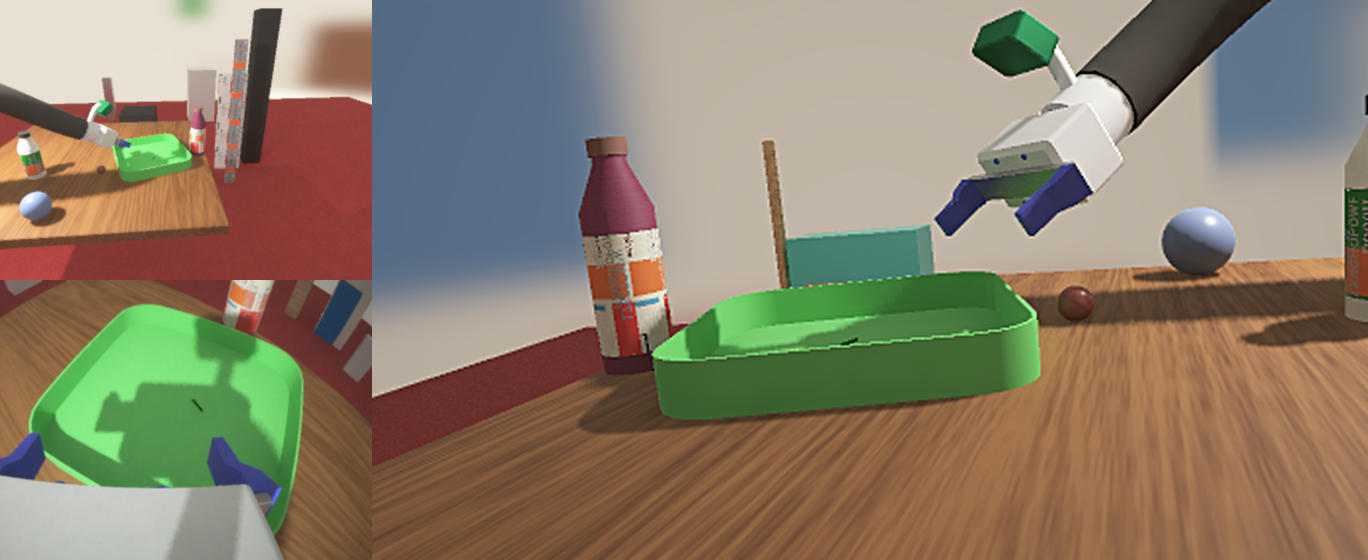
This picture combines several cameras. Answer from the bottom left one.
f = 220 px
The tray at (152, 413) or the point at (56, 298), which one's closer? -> The tray at (152, 413).
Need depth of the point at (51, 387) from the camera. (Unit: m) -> 0.191m.
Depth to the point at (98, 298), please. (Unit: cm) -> 34.0cm.
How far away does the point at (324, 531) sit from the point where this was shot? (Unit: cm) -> 19.4cm.
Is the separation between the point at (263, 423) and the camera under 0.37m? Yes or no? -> Yes.
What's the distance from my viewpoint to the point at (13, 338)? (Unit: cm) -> 26.8cm.
